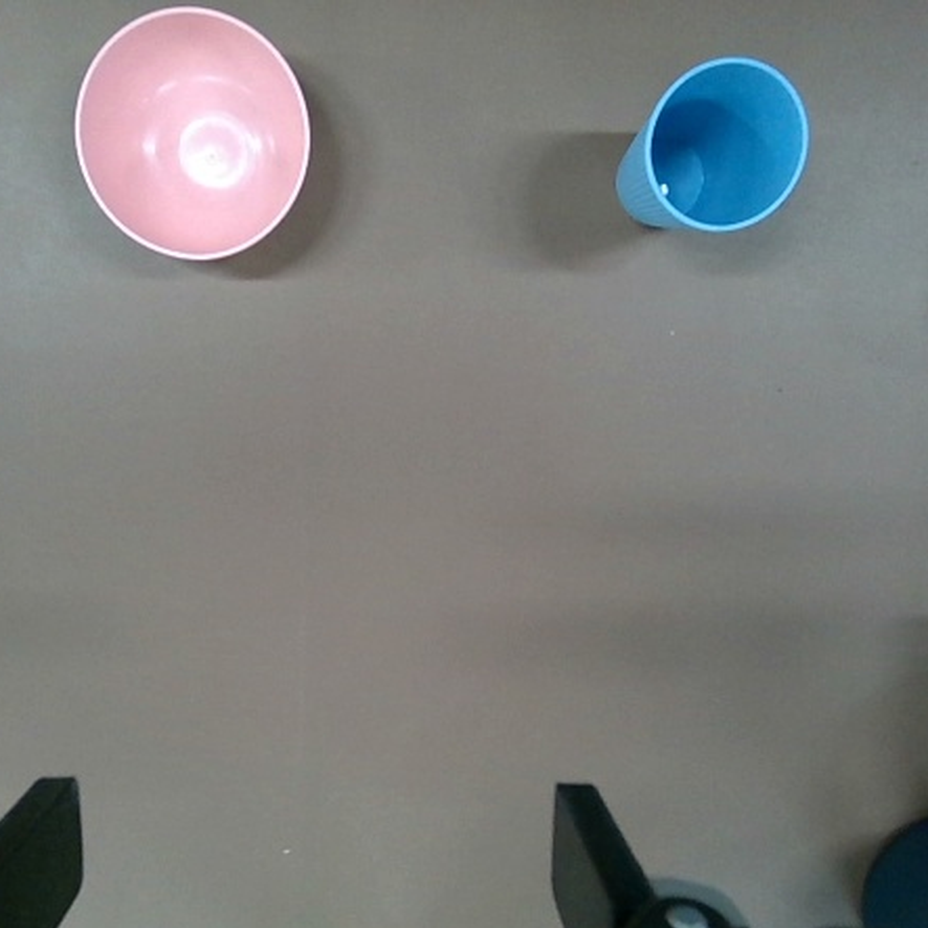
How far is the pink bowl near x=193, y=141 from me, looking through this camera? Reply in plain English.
From where the picture was taken, the pink bowl near x=193, y=141 is about 19.6 in away.
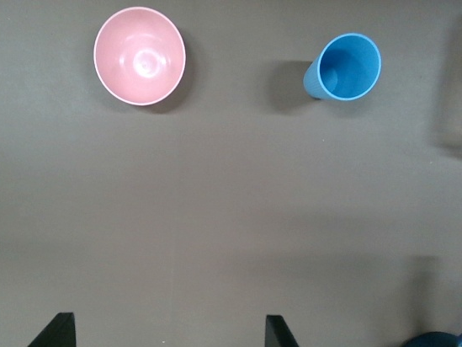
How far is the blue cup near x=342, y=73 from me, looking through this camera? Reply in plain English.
From where the picture was taken, the blue cup near x=342, y=73 is about 19.8 in away.
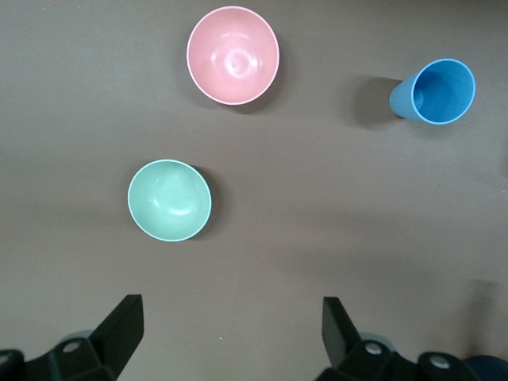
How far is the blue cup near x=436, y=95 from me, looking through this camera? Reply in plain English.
From where the picture was taken, the blue cup near x=436, y=95 is about 18.2 in away.
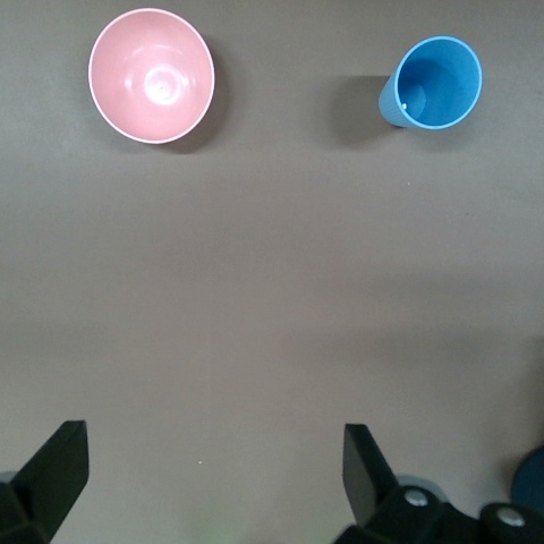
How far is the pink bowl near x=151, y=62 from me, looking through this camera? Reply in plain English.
From where the picture was taken, the pink bowl near x=151, y=62 is about 19.5 in away.
